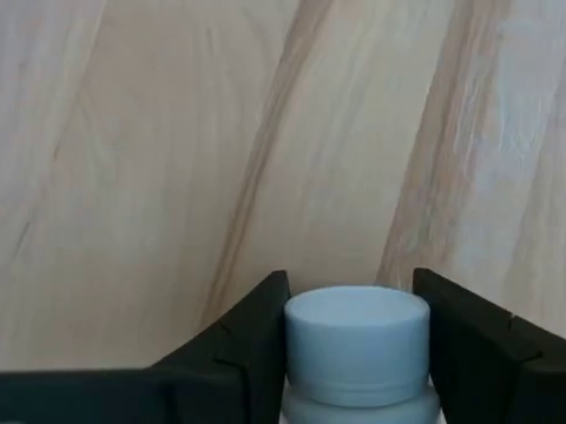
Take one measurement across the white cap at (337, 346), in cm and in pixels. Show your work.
Real size: about 3.1 cm
Edge pixels: (287, 346), (428, 346)
Size in pixels = 428 - 287 = 141 px
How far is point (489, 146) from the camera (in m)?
0.12
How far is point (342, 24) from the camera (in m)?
0.11
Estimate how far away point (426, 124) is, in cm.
11.3
